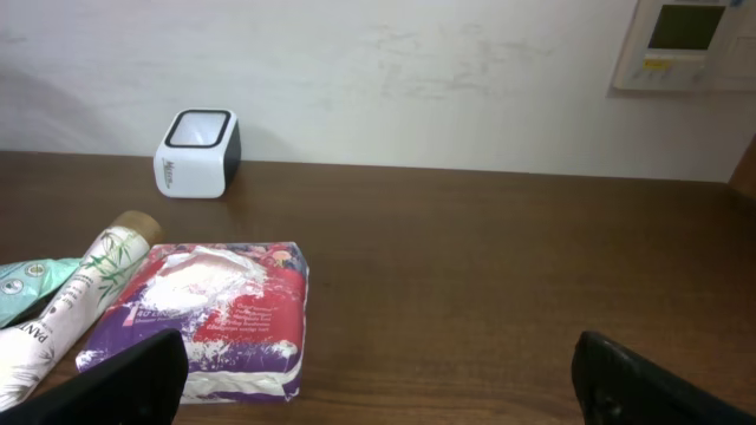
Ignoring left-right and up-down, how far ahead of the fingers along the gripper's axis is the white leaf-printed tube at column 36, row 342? 12.4 centimeters
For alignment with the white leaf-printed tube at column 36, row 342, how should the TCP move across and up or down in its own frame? left by 23.0 centimeters / down by 11.7 centimeters
